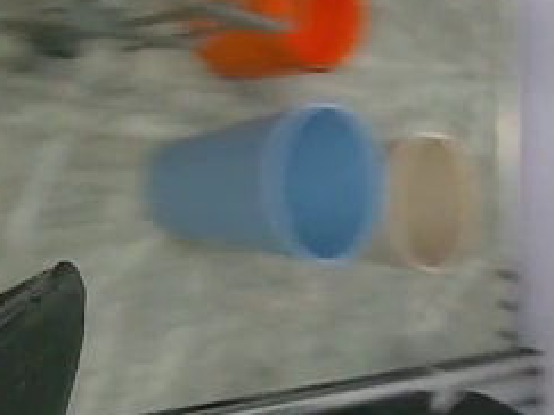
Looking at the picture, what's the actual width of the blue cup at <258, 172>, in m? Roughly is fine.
0.07 meters
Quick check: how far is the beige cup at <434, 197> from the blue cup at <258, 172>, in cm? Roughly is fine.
18 centimeters
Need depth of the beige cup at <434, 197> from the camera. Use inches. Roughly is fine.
24 inches
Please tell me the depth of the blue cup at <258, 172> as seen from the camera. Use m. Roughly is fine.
0.45 meters
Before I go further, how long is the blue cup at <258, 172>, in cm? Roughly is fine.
14 centimeters
